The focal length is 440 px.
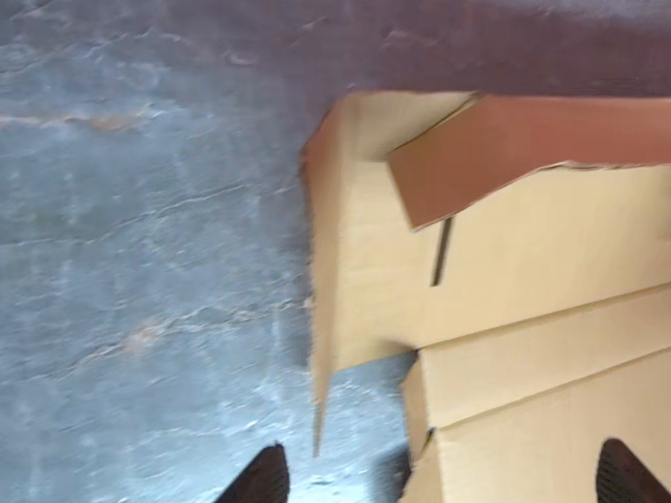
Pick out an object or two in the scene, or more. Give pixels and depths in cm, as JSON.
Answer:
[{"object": "grey table", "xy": [59, 167], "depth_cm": 24.0}, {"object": "tan paper box", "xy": [567, 262], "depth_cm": 26.4}]

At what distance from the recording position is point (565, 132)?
164 millimetres

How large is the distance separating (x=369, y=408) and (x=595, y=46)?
0.30 metres

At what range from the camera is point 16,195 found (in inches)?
9.38

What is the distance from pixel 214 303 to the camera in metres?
0.26

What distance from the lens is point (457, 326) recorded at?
27.6cm

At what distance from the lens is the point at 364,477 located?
0.909 feet

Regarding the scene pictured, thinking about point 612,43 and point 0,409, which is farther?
point 612,43

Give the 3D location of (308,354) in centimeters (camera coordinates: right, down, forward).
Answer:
(-1.2, 5.4, 26.7)

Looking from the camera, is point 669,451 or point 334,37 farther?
point 669,451

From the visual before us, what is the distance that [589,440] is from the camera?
306 millimetres

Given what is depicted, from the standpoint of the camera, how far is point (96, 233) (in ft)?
0.80

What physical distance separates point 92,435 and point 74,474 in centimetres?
1.7

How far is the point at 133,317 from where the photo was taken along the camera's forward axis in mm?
250

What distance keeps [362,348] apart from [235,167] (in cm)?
11.8

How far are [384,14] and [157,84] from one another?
5.21 inches

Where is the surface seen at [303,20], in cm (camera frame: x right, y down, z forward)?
(-1.7, -12.5, 25.7)

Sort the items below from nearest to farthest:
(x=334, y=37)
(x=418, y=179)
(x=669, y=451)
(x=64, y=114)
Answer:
1. (x=418, y=179)
2. (x=64, y=114)
3. (x=334, y=37)
4. (x=669, y=451)
